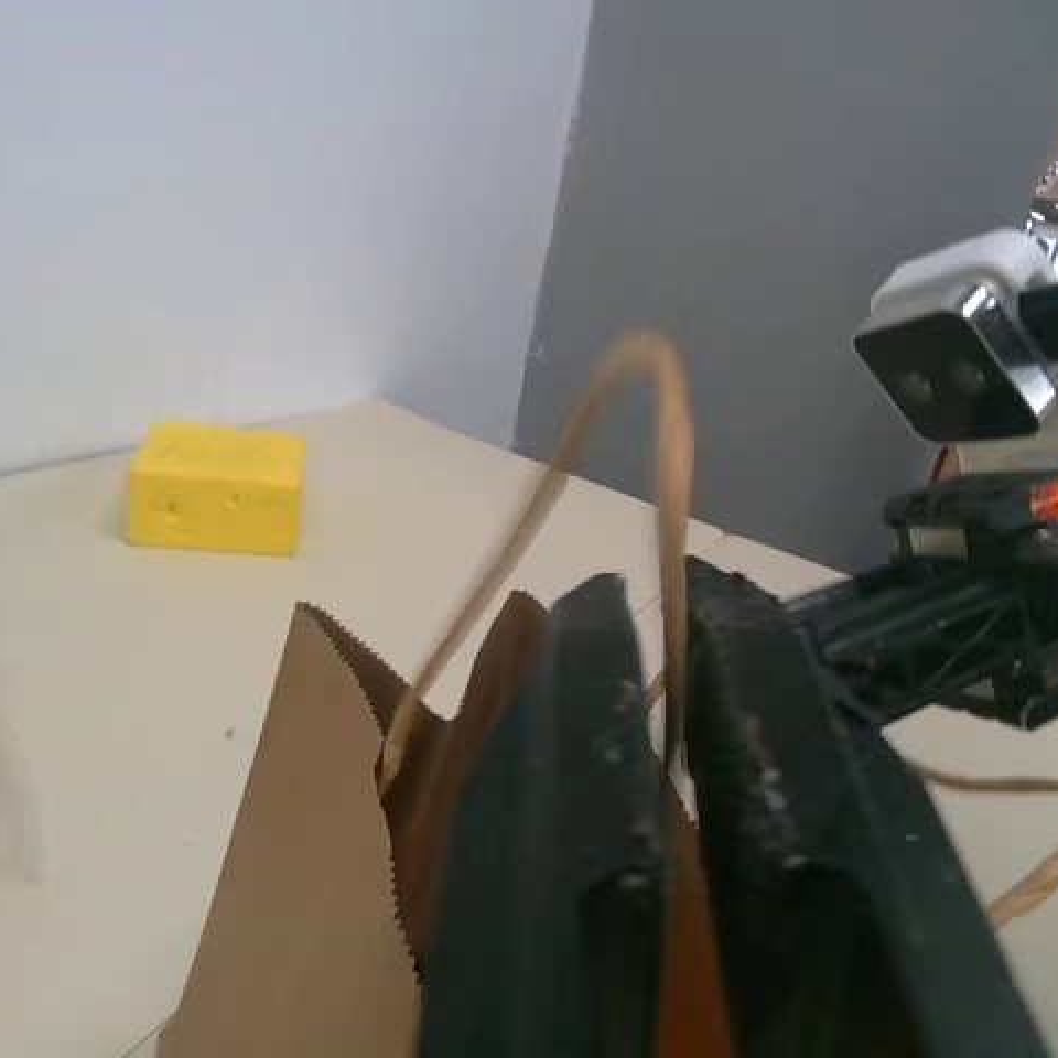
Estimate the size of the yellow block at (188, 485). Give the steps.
Physical span ≈ 9.3 cm
Edge pixels: (128, 481), (299, 494)
Apparent span = √((299 - 128)² + (494 - 481)²) = 171 px
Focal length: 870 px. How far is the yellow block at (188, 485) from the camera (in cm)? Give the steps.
Distance from the camera = focal length × physical span / apparent span = 870 × 9.3 / 171 = 47.3 cm
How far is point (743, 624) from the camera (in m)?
0.079
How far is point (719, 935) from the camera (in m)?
0.066
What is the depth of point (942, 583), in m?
0.191
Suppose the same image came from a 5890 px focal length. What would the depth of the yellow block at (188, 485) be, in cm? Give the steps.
Distance from the camera = focal length × physical span / apparent span = 5890 × 9.3 / 171 = 320.3 cm
